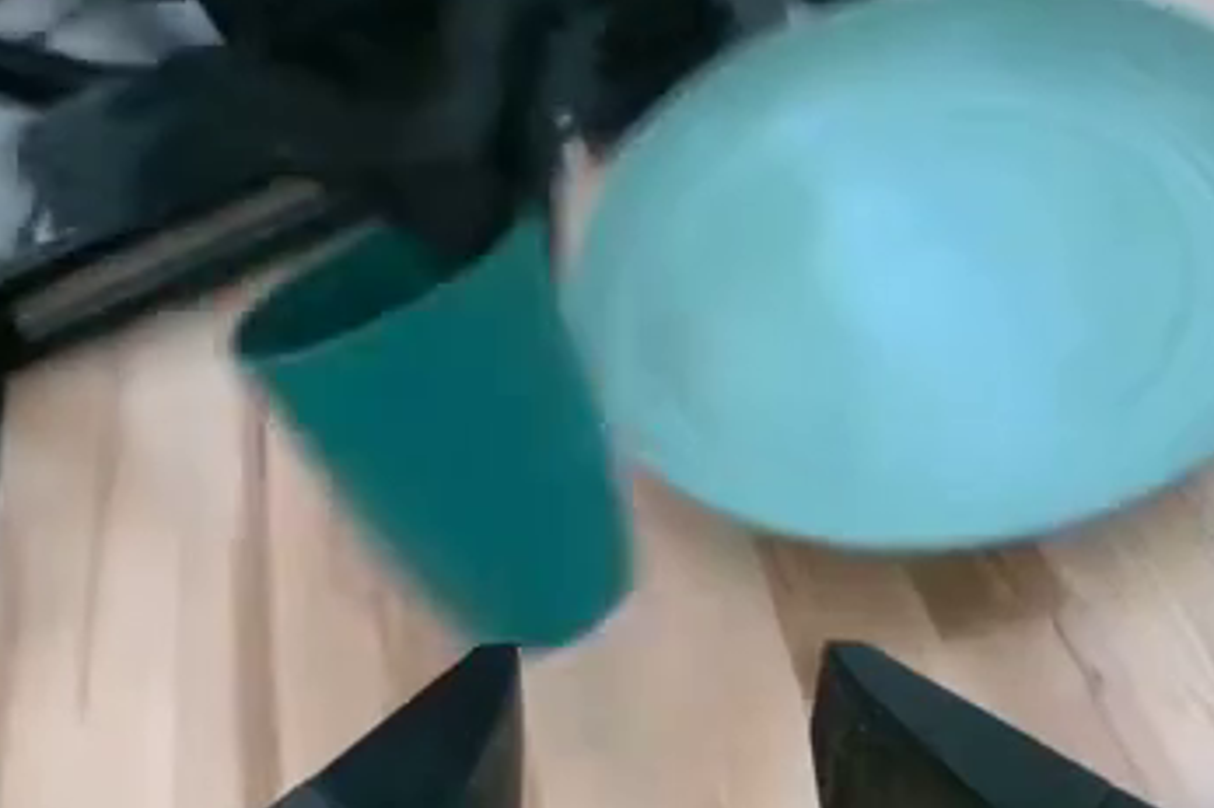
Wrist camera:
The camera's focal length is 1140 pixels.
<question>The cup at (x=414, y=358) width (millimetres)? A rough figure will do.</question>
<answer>62</answer>
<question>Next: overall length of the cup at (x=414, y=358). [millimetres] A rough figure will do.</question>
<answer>107</answer>
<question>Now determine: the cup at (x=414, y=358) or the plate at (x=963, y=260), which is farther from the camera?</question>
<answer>plate</answer>
